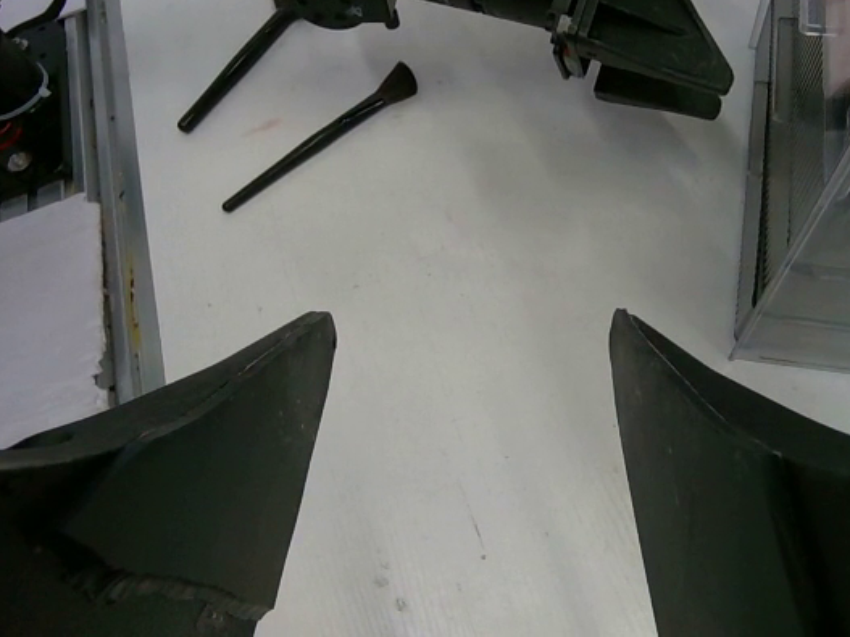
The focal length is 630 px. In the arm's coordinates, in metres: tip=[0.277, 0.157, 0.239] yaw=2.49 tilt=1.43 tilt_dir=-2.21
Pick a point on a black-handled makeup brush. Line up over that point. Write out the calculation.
Black-handled makeup brush: at (397, 87)
Going straight down, the gripper lands at: (527, 502)
Gap right in the picture ≈ -0.096 m
Gap up in the picture ≈ 0.304 m
Picture right, in the arm's axes = (cos(yaw), sin(yaw)) = (cos(2.49), sin(2.49)) = (-0.795, 0.606)
Picture up, in the arm's axes = (-sin(yaw), cos(yaw)) = (-0.606, -0.795)
Move = gap right · picture right + gap up · picture up = -0.096 · (-0.795, 0.606) + 0.304 · (-0.606, -0.795) = (-0.108, -0.300) m
Goal = tip + move = (0.277, 0.157) + (-0.108, -0.300) = (0.169, -0.143) m
Distance to move = √((-0.108)² + (-0.300)²) = 0.319 m
Lined up before moving (within 0.02 m)? 0.319 ≥ 0.02, so no
